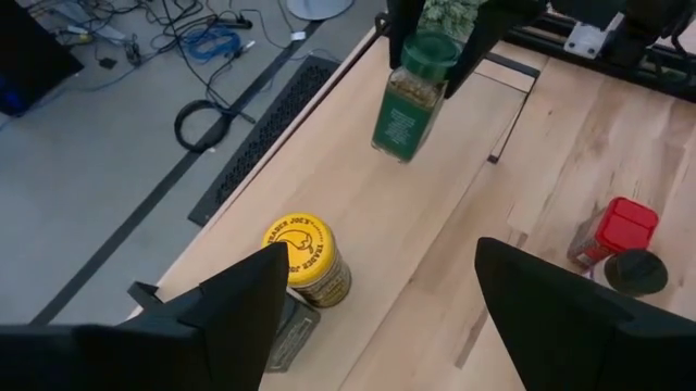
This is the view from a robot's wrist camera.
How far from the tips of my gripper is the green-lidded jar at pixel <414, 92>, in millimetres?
184 mm
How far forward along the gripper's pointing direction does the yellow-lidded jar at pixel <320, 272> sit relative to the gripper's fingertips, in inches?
4.0 in
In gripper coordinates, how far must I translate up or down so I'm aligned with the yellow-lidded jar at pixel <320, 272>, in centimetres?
6.7 cm down
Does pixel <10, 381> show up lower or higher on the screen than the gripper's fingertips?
lower
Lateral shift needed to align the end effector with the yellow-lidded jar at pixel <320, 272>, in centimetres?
3.0 cm to the left
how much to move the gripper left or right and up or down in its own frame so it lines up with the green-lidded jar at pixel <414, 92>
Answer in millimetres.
37 mm to the right / 40 mm up
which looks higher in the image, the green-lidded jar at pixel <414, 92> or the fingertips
the green-lidded jar at pixel <414, 92>
